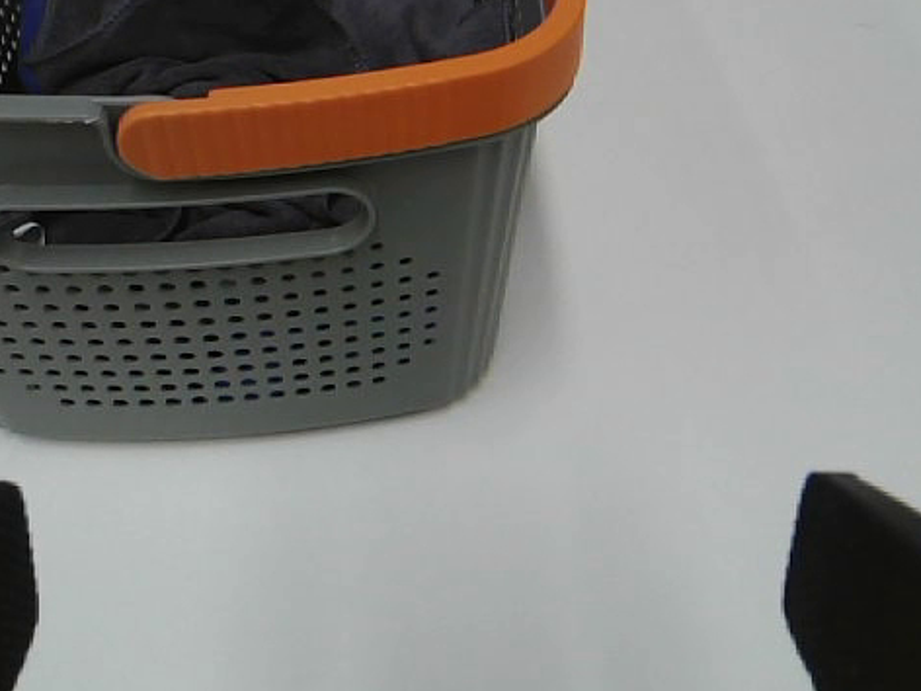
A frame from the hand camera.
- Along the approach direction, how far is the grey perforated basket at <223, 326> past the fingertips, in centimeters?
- Close to 21.5 centimeters.
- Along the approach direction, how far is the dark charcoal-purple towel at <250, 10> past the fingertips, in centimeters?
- Close to 33.3 centimeters.
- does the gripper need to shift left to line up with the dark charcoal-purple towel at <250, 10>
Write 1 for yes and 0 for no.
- 1
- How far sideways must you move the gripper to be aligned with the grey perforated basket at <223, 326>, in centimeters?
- Close to 6.4 centimeters to the left.
